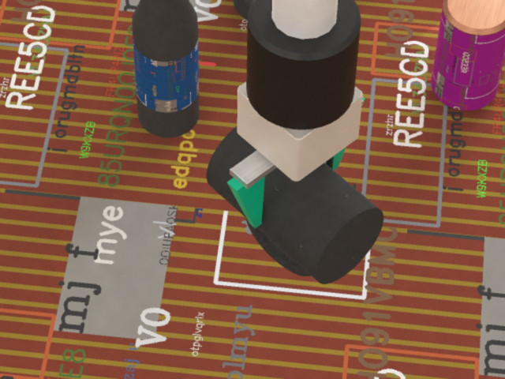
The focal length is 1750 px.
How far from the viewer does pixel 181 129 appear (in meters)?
1.683

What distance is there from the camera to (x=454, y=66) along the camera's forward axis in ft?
5.450

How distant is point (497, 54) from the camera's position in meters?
1.650

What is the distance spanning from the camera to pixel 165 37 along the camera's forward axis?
157.1cm

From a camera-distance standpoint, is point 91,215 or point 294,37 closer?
point 294,37

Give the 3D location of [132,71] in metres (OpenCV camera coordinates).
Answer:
(-0.118, -0.117, 1.736)

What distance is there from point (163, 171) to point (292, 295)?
18.3 cm

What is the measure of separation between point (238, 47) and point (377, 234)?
576 millimetres

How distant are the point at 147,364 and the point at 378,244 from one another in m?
0.245

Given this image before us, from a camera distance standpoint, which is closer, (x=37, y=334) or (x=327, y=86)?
(x=327, y=86)

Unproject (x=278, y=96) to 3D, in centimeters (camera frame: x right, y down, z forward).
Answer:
(1.6, -5.7, 108.5)

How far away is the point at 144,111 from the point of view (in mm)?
1672

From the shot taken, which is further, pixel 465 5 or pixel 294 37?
pixel 465 5

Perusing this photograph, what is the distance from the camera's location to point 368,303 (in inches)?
62.37

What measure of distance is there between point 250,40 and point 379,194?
600 millimetres

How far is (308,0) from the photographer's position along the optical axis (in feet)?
3.390

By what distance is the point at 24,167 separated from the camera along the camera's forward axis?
1.666 meters
